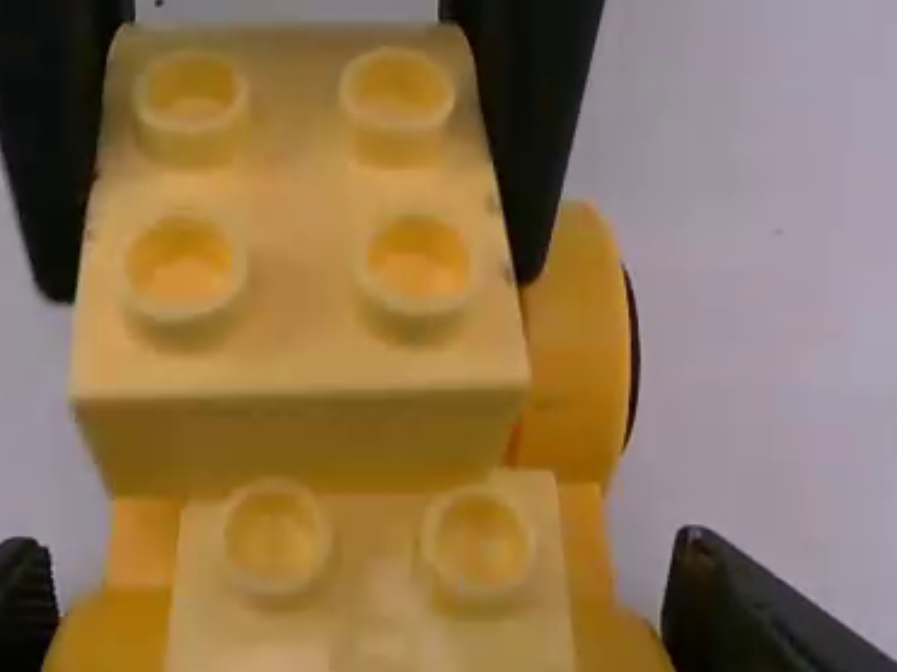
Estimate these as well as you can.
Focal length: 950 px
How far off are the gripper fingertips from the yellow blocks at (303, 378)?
Around 0.039 metres.
